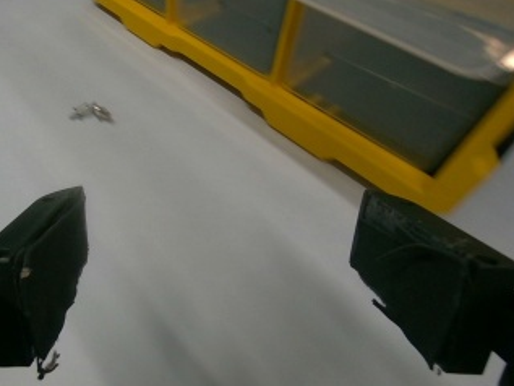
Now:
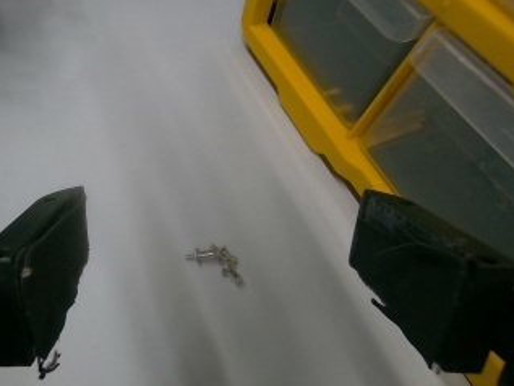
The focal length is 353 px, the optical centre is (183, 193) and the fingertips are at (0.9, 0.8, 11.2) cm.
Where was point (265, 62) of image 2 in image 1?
[108, 5]
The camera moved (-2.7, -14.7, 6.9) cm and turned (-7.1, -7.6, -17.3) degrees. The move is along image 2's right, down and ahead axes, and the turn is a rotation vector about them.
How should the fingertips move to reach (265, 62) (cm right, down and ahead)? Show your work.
In image 1: (108, 5)
Lens distortion: small
With the camera's turn undone = (108, 5) rotated by (7.1, 7.6, 17.3) degrees = (221, -61)
Parallax in y = -61 - 62 = -123 px
Pixels from centre = -61 - 193 = -254 px
Depth = (focal length * move down - pixels from centre * move ahead) / parallax = (353 * (-14.7) - (-254) * 6.9) / (-123) = (-5189.1 - (-1752.6)) / (-123) = -3436.5 / (-123) = 27.9 cm
Right of the camera = (x - centre x) * depth / focal length = (265 - 183) * 27.9 / 353 = 6.5 cm
Down from the camera = (y - centre y) * depth / focal length = (62 - 193) * 27.9 / 353 = -10.4 cm
From the fingertips = (right, down, depth) - fingertips = (6.5, -10.4, 27.9) - (0.9, 0.8, 11.2) = (5.6, -11.2, 16.7) cm
Between the fingers? no
